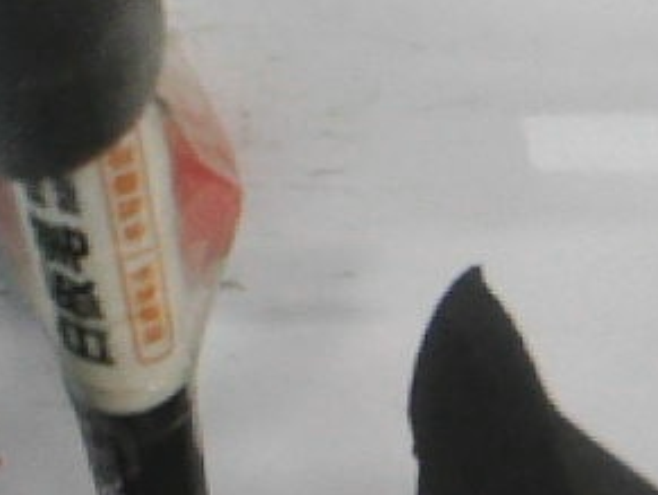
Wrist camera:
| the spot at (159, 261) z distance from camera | 4.4 inches. |
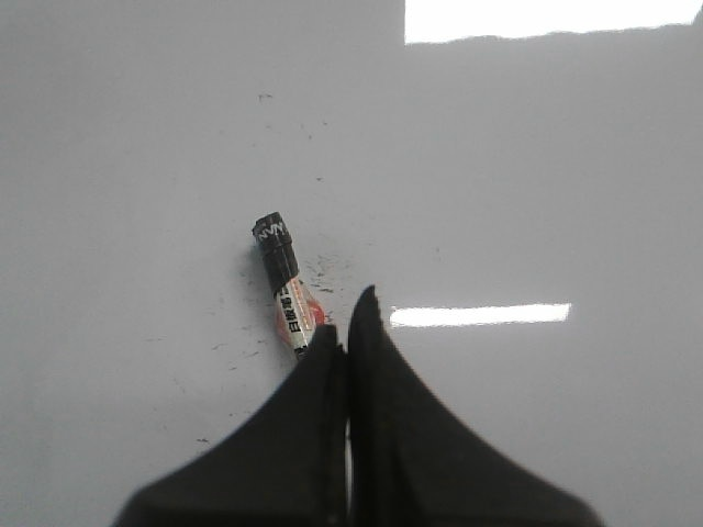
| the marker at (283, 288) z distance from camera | 12.3 inches. |
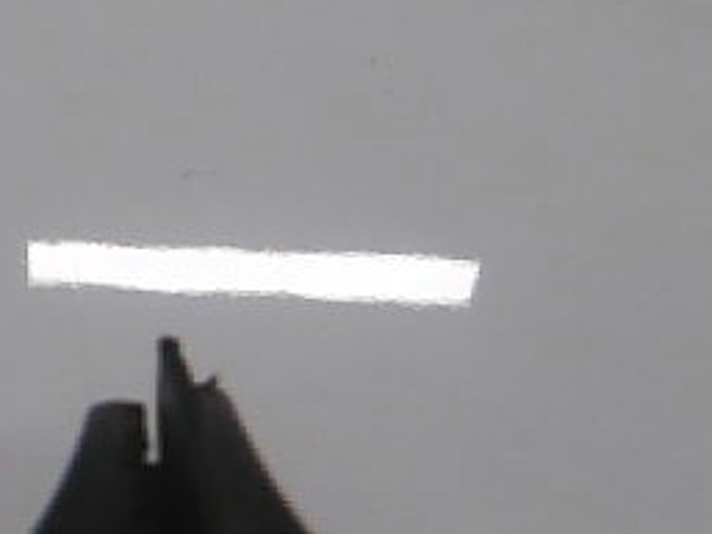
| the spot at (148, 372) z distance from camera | 13.0 inches. |
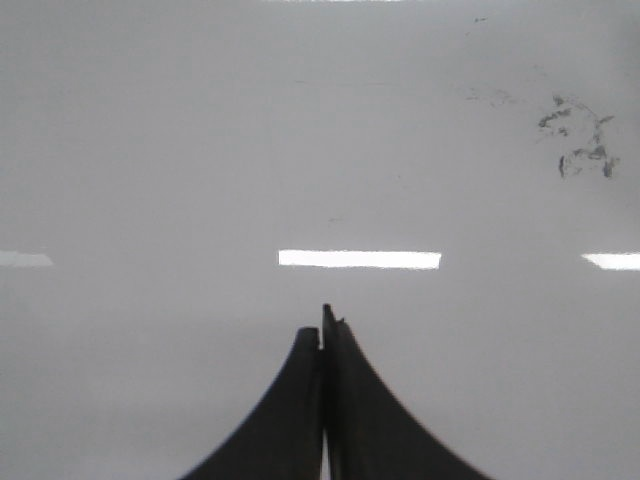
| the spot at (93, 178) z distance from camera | 13.4 inches. |
